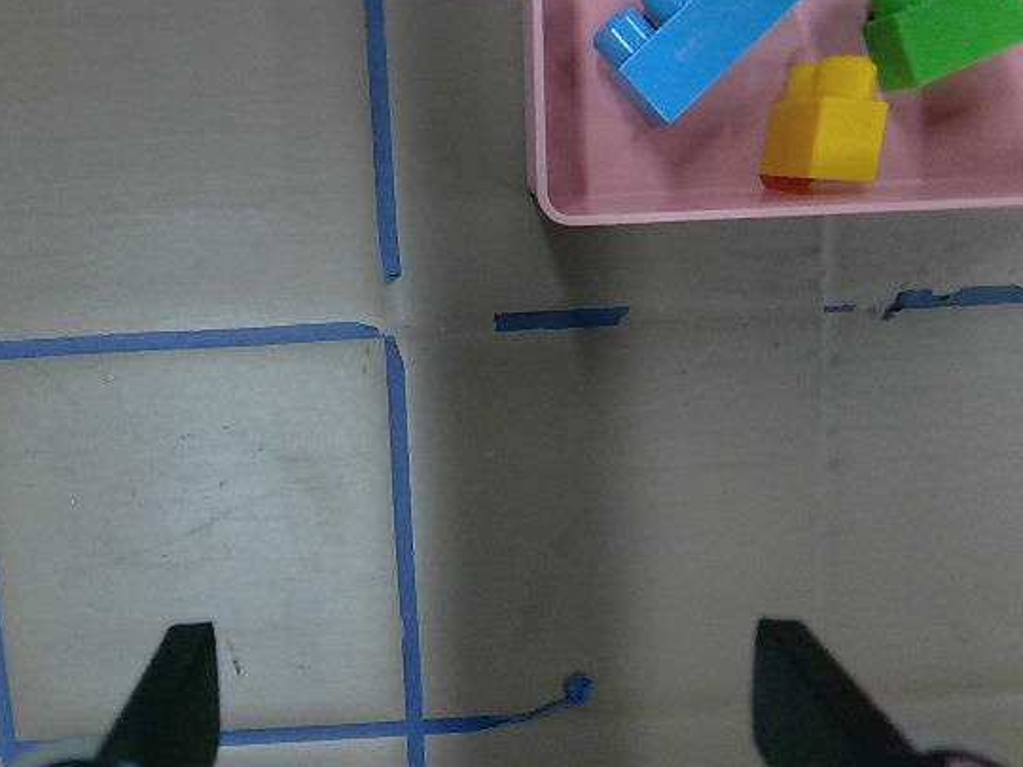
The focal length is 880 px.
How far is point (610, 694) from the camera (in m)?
0.518
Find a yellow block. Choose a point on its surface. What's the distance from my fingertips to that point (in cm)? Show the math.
Where the fingertips would meet: pixel (489, 631), depth ≈ 16.0 cm
Yellow block: pixel (826, 122), depth ≈ 40.8 cm
Ahead = object depth - fingertip depth = 40.8 - 16.0 = 24.8 cm
Right of the fingertips ≈ 17.6 cm
Down from the fingertips ≈ -14.8 cm
Straight-line distance = sqrt(ahead^2 + right^2 + down^2) = sqrt(24.8^2 + 17.6^2 + (-14.8)^2) = 33.8 cm
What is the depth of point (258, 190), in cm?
47.1
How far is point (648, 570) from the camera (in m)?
0.507
